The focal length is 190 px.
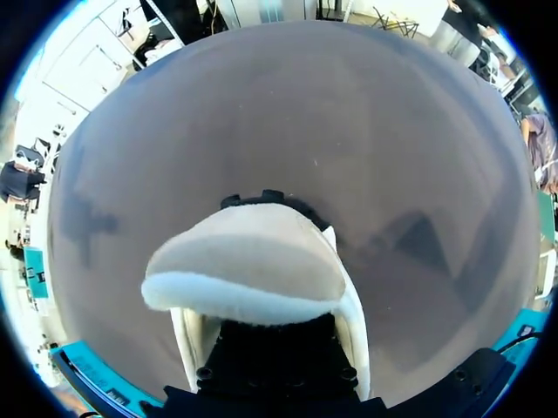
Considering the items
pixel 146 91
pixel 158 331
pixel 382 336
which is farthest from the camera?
pixel 146 91

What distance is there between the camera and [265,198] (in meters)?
0.150

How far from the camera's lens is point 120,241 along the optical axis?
0.165 m

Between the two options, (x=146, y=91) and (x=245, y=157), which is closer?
(x=245, y=157)

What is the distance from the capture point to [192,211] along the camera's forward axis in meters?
0.156

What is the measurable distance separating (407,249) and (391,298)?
4.5 cm

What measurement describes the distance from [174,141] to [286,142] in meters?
0.124

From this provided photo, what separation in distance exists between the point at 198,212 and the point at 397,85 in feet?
0.888

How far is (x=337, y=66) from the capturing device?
163mm

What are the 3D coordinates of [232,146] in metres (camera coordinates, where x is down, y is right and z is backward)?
(-0.062, -0.042, -0.160)

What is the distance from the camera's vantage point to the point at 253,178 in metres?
0.153

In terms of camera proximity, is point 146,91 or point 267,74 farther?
point 146,91

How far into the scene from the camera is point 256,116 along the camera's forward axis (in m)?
0.162

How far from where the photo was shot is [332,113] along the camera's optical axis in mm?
154

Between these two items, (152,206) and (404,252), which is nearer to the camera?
(404,252)

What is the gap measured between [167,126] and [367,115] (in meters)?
0.225

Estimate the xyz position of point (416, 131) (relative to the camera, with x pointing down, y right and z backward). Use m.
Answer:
(-0.088, 0.149, -0.142)

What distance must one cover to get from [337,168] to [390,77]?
166mm

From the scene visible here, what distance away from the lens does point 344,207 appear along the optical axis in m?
0.141

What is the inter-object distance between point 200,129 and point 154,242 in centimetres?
12.8

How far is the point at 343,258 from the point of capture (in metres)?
0.136

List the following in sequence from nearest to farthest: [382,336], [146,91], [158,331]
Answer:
[382,336] < [158,331] < [146,91]

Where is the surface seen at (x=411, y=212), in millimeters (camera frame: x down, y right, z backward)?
(-1, 119, -133)
